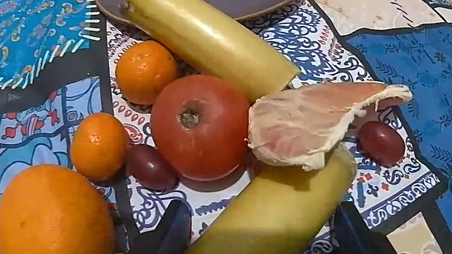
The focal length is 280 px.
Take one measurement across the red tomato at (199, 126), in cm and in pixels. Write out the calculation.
Real span ≈ 4.7 cm
Endpoints: (198, 181), (200, 74)
Apparent span = √((200 - 198)² + (181 - 74)²) = 107 px
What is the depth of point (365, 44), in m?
0.20
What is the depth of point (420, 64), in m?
0.20
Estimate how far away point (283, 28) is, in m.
0.19
